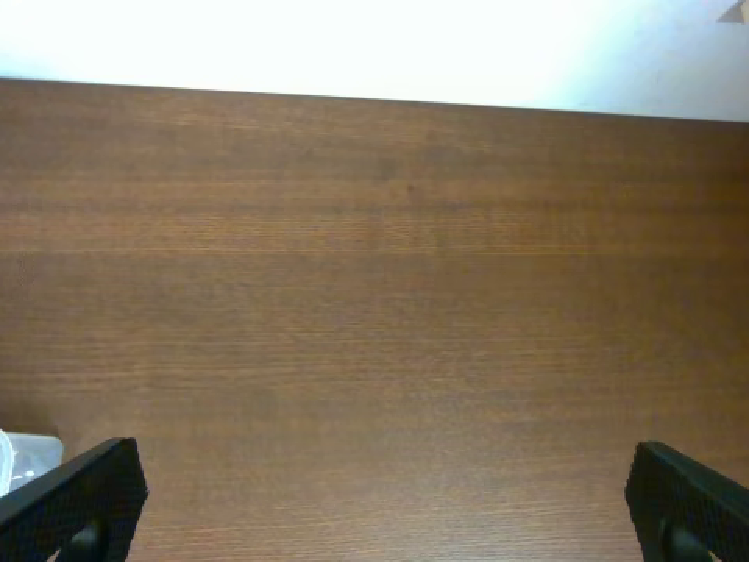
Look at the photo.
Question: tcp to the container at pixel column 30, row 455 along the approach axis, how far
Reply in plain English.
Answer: About 157 millimetres along the axis.

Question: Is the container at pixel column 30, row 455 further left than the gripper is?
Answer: yes

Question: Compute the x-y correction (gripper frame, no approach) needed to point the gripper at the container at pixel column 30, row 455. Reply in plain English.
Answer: Move the gripper 211 millimetres to the left and 150 millimetres down.

